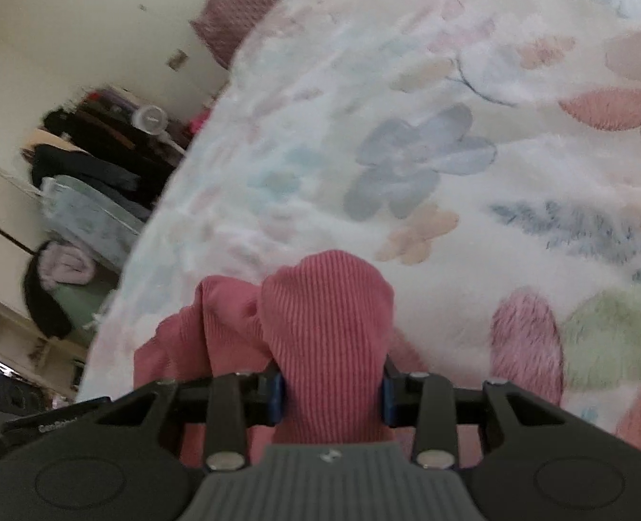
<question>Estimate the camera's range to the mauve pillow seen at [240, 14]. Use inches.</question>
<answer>It's about 57.1 inches away.</answer>
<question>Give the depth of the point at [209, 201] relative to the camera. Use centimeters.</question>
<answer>I'd estimate 62.5 centimeters.</answer>
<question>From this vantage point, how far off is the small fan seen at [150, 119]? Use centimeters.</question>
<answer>Estimated at 213.5 centimeters.</answer>
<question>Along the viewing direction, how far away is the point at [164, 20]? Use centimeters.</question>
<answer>The camera is 181.8 centimeters from the point at [164, 20].</answer>
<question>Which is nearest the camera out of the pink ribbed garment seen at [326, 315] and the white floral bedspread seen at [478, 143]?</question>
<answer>Should be the pink ribbed garment.</answer>
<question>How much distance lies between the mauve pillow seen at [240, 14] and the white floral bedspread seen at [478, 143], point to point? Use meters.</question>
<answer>It comes to 1.739 meters.</answer>
